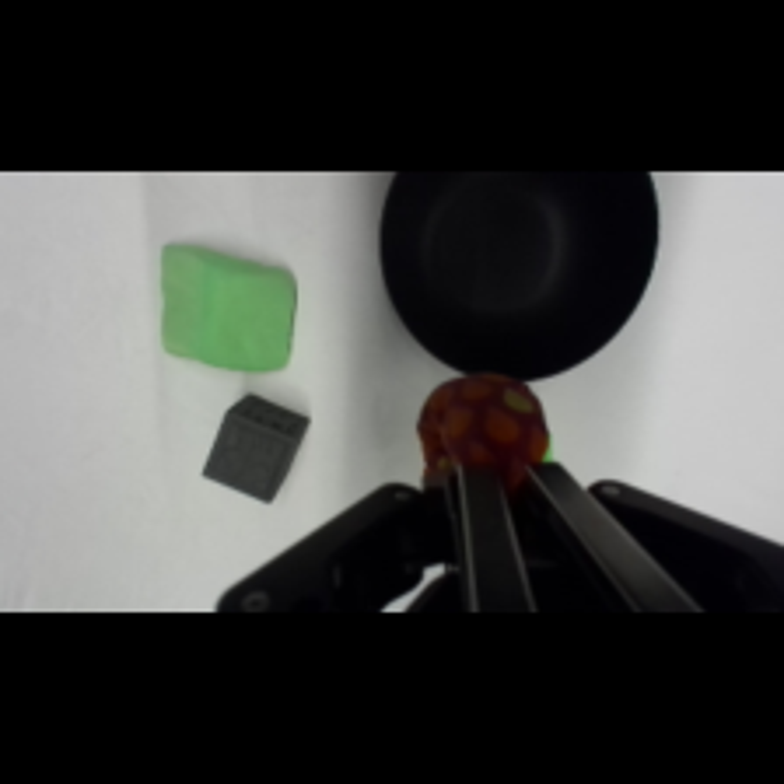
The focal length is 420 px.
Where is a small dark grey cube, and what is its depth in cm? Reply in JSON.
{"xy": [257, 446], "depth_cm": 31.2}
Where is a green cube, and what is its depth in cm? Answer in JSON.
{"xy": [222, 313], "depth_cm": 29.6}
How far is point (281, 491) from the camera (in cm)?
37.4
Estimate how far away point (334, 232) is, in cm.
32.4
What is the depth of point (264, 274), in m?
0.303
